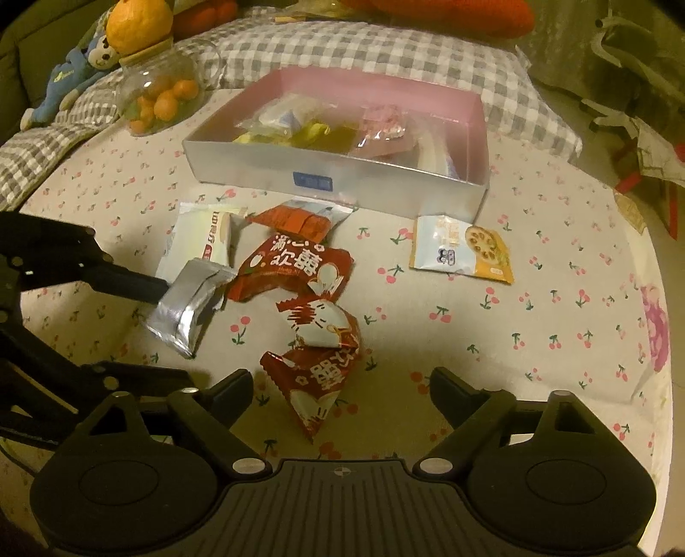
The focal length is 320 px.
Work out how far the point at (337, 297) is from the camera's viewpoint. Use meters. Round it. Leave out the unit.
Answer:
0.20
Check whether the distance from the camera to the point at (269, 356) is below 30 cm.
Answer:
Yes.
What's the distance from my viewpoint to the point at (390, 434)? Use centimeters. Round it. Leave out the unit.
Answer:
15
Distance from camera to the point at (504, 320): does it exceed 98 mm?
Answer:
Yes.
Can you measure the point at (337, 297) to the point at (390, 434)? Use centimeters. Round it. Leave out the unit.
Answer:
9
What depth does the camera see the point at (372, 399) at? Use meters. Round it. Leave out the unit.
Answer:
0.16
